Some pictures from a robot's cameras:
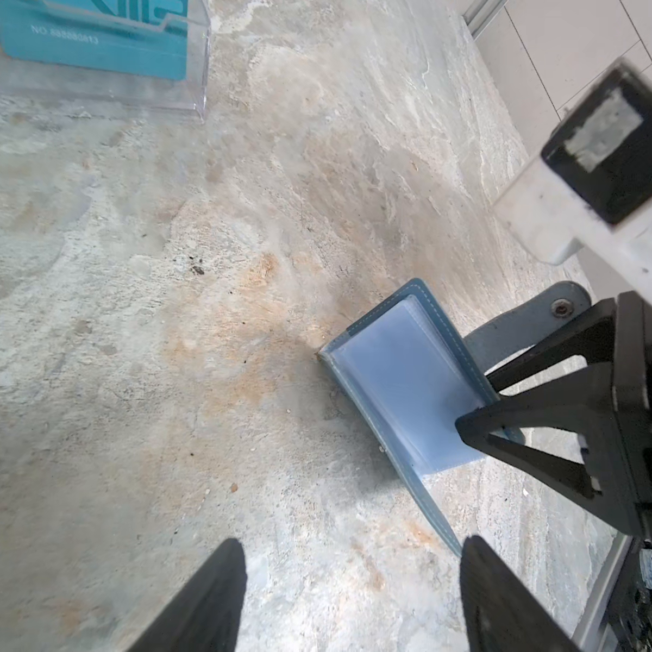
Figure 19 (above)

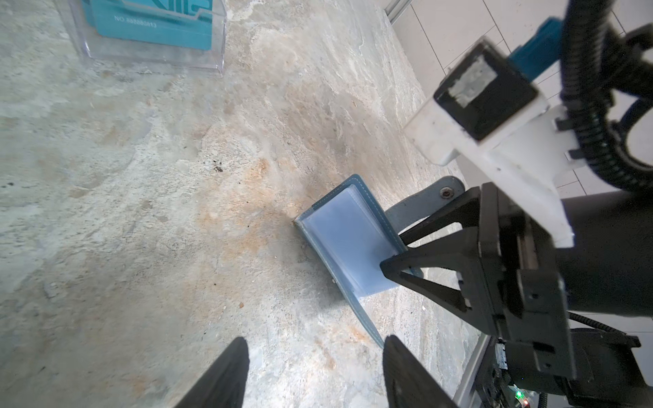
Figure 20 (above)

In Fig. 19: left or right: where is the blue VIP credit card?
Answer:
left
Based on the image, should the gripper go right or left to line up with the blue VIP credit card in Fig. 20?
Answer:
left
